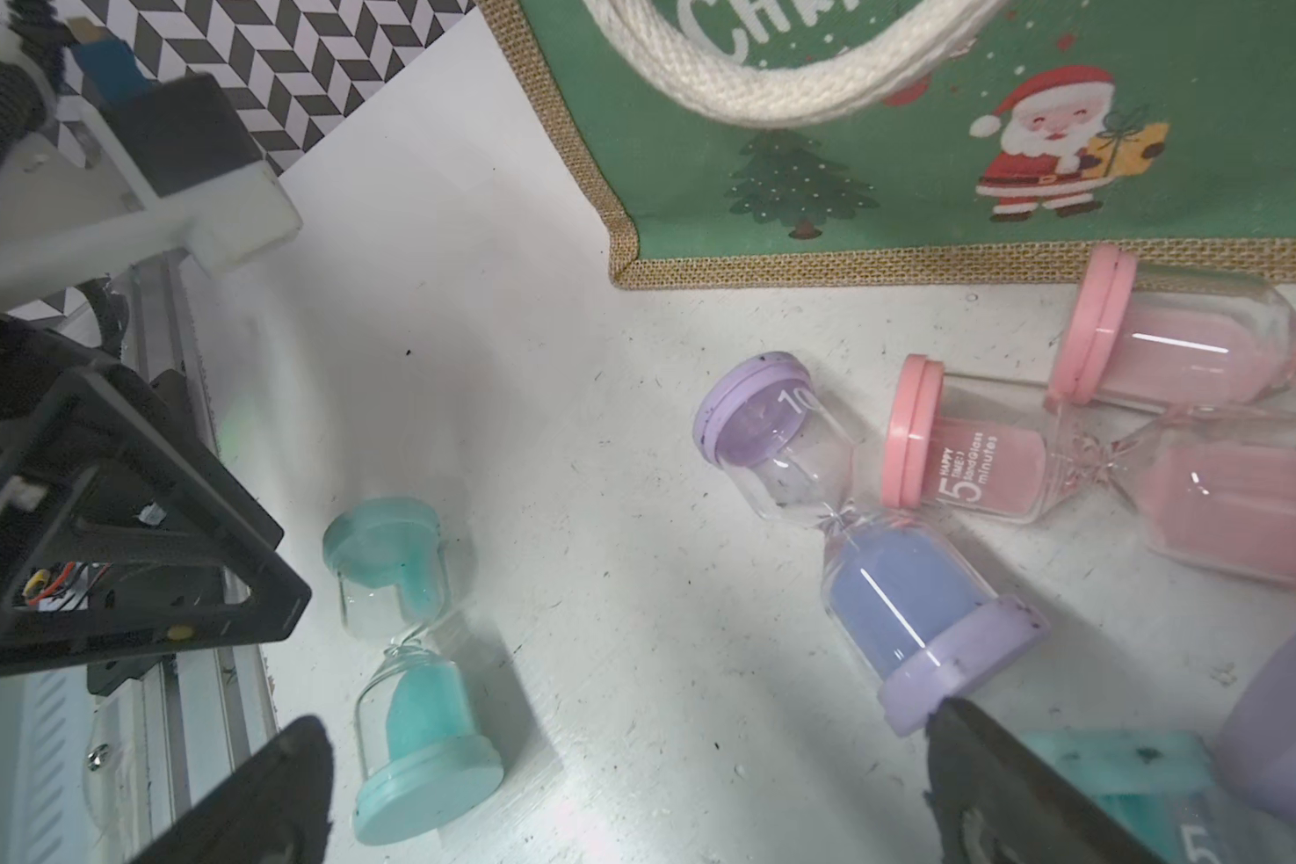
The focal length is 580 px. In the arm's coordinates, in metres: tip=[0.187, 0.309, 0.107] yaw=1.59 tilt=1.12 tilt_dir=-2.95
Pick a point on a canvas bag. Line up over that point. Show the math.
Canvas bag: pixel (1149, 97)
Spot straight below the gripper: (713, 799)
Error right in the picture ~ 0.146 m
Error up in the picture ~ 0.139 m
Picture right, in the arm's axes = (cos(yaw), sin(yaw)) = (cos(1.59), sin(1.59)) = (-0.019, 1.000)
Picture up, in the arm's axes = (-sin(yaw), cos(yaw)) = (-1.000, -0.019)
Move = error right * picture right + error up * picture up = 0.146 * (-0.019, 1.000) + 0.139 * (-1.000, -0.019) = (-0.142, 0.143) m
New position = tip + move = (0.187, 0.309) + (-0.142, 0.143) = (0.045, 0.452) m
Distance to move = sqrt((-0.142)**2 + 0.143**2) = 0.202 m
Lined up before moving (within 0.02 m)? 0.202 >= 0.02, so no
